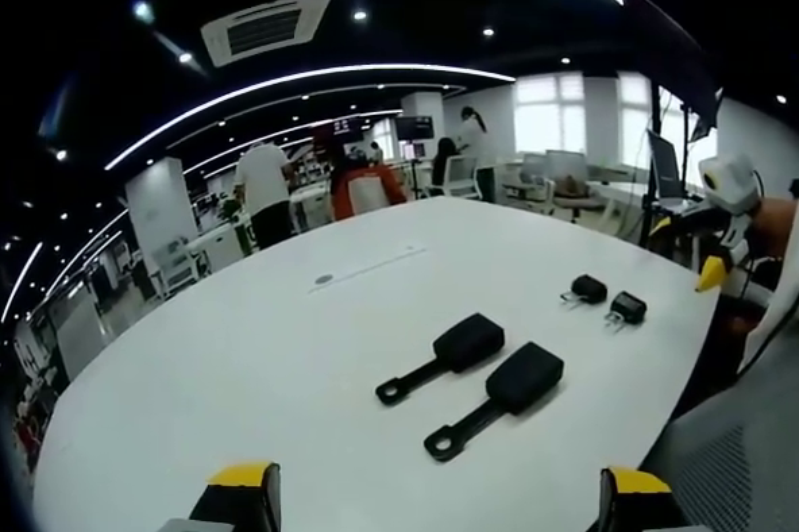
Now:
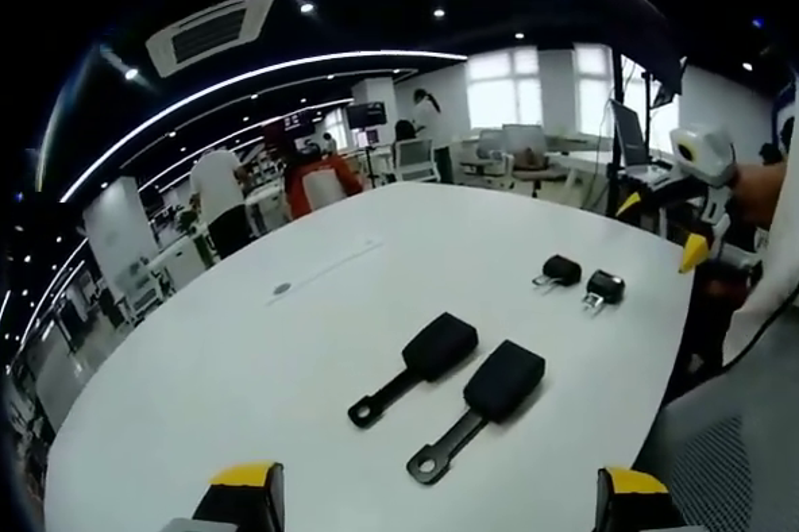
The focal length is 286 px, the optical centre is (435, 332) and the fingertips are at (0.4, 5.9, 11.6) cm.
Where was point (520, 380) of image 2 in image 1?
[539, 378]
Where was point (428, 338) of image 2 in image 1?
[458, 333]
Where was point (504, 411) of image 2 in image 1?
[521, 403]
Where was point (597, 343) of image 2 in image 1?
[615, 357]
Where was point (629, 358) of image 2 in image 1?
[644, 373]
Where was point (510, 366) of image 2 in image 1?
[531, 365]
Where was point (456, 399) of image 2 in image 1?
[478, 388]
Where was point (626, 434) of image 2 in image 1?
[635, 436]
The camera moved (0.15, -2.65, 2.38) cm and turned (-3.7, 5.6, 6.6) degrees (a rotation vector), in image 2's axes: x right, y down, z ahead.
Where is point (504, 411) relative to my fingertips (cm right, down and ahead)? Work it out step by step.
Same point in image 1: (521, 403)
Lens distortion: small
With the camera's turn undone = (521, 403) rotated by (3.7, -5.6, -6.6) degrees = (497, 374)
Parallax in y = 374 - 411 = -37 px
Pixels from centre = 374 - 332 = 42 px
Depth = (focal length * move down - pixels from centre * move ahead) / parallax = (286 * (-2.65) - 42 * 2.38) / (-37) = (-757.9 - 99.96) / (-37) = -857.86 / (-37) = 23.2 cm
Right of the camera ~ 5.8 cm
Down from the camera ~ 6.7 cm
Offset = (right, down, depth) - fingertips = (5.8, 6.7, 23.2) - (0.4, 5.9, 11.6) = (5.4, 0.8, 11.6) cm
Between the fingers? no
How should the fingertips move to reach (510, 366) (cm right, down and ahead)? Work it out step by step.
Same point in image 1: (531, 365)
Lens distortion: small
With the camera's turn undone = (531, 365) rotated by (3.7, -5.6, -6.6) degrees = (502, 336)
Parallax in y = 336 - 366 = -30 px
Pixels from centre = 336 - 332 = 4 px
Depth = (focal length * move down - pixels from centre * move ahead) / parallax = (286 * (-2.65) - 4 * 2.38) / (-30) = (-757.9 - 9.52) / (-30) = -767.42 / (-30) = 25.6 cm
Right of the camera ~ 6.9 cm
Down from the camera ~ 3.2 cm
Offset = (right, down, depth) - fingertips = (6.9, 3.2, 25.6) - (0.4, 5.9, 11.6) = (6.5, -2.7, 14.0) cm
Between the fingers? no
